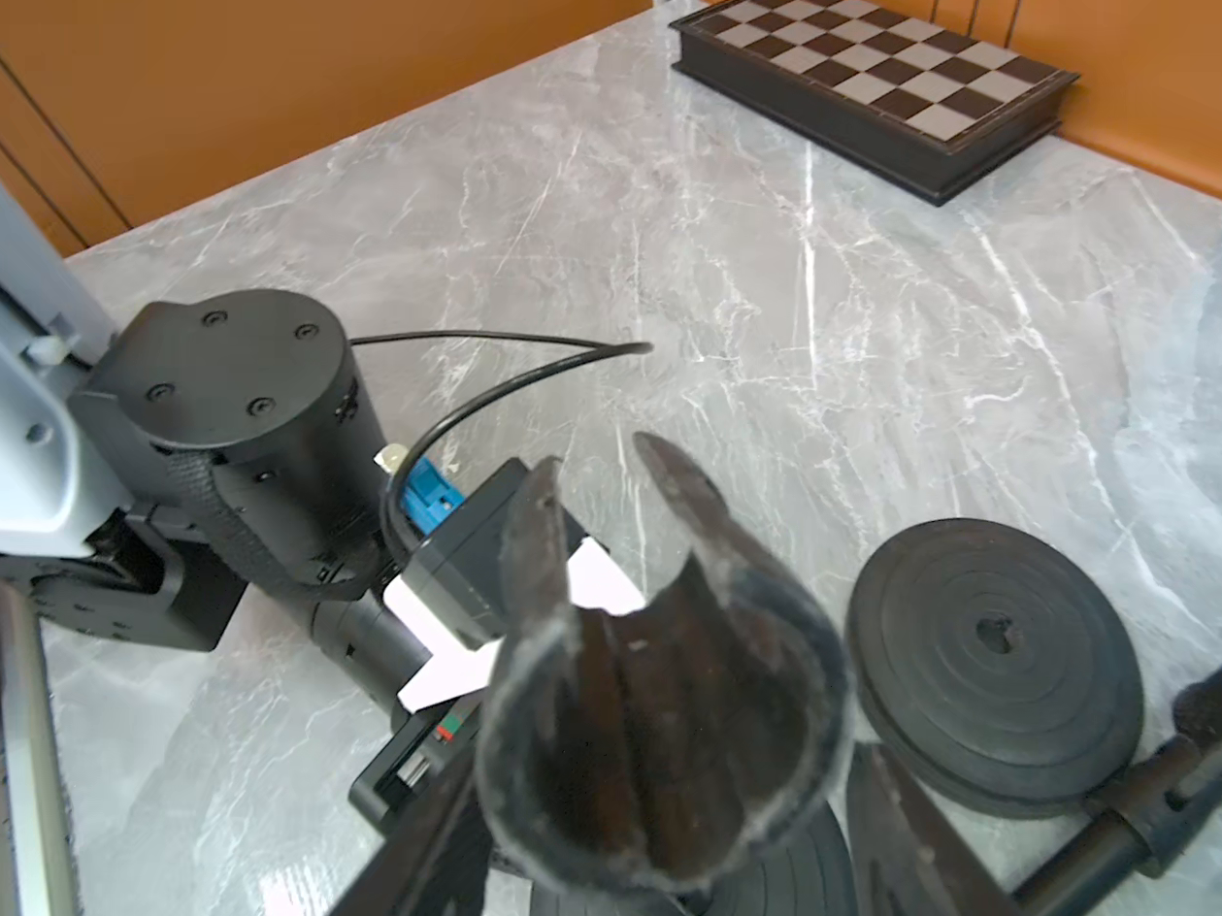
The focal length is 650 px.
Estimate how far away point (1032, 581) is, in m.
0.271
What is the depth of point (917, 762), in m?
0.243
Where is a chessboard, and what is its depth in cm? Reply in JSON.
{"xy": [916, 98], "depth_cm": 49.3}
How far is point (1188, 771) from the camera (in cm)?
21.9
